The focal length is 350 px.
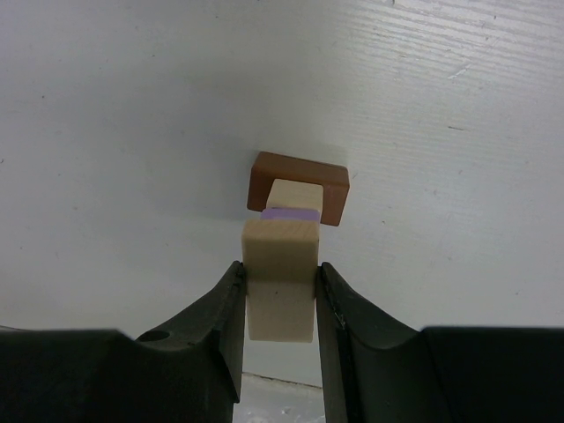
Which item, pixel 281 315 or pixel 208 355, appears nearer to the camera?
pixel 208 355

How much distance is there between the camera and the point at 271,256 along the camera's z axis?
0.134m

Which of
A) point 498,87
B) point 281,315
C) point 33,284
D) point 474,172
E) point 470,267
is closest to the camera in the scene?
point 281,315

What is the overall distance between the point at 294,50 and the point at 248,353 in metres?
0.268

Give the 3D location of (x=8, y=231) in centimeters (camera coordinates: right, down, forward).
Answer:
(-23.5, 1.5, 28.9)

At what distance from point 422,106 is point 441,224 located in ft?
0.280

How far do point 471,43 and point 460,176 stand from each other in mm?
79

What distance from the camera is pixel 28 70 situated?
220 millimetres

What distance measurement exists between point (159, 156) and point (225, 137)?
5.1 cm

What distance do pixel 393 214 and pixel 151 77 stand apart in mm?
183

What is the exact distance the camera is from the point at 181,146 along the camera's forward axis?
0.769ft

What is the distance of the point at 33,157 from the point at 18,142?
0.044ft

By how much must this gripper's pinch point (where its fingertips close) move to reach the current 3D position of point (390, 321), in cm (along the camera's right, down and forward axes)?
(2.7, 0.3, -6.5)

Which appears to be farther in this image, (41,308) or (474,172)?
(41,308)

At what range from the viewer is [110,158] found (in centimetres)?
24.5

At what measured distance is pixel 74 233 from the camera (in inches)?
11.11

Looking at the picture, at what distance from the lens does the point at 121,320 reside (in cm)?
33.0

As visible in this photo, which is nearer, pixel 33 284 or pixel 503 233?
pixel 503 233

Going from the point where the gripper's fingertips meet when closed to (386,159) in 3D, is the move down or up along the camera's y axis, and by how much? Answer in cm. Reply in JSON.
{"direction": "up", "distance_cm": 5.9}

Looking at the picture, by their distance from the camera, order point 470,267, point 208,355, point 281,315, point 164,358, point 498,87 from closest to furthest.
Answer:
point 164,358, point 208,355, point 281,315, point 498,87, point 470,267

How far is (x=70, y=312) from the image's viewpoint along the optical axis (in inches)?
13.10

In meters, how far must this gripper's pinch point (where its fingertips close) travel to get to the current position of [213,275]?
0.154

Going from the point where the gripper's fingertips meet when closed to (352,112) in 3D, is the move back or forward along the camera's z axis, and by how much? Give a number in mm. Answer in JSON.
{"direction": "forward", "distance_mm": 63}

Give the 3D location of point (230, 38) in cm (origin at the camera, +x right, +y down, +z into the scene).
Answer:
(-3.2, -10.1, 19.8)

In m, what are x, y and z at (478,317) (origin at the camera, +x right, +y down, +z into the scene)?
(0.157, 0.085, 0.281)

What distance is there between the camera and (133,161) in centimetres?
24.4

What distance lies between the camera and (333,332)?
3.70 inches
